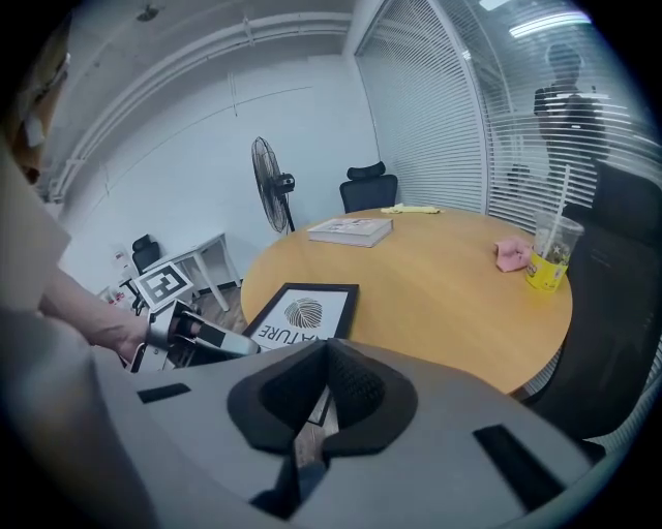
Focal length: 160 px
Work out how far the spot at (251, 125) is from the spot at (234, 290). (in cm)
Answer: roughly 199.4 cm
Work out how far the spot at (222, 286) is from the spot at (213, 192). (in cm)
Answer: roughly 124.5 cm
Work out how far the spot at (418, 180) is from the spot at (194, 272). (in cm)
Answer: roughly 272.9 cm
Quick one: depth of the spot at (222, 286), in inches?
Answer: Depth: 75.8 in.
